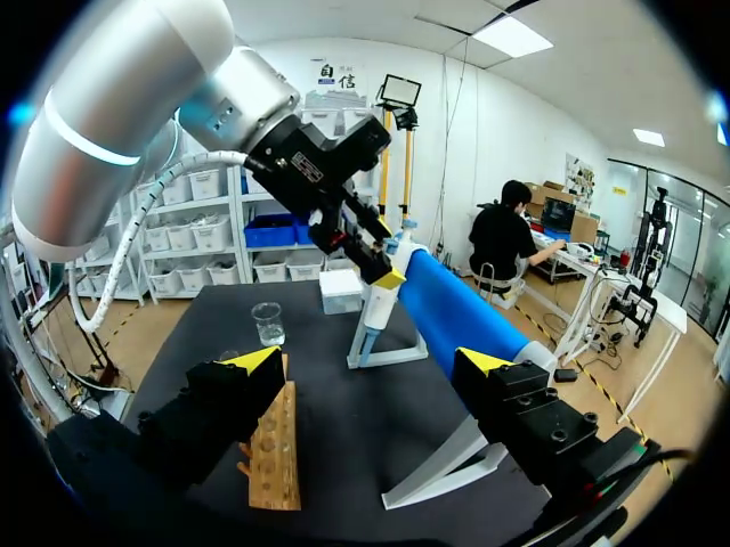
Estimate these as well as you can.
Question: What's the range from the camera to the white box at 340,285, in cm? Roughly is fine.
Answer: 63

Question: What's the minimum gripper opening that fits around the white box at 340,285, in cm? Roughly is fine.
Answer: 10

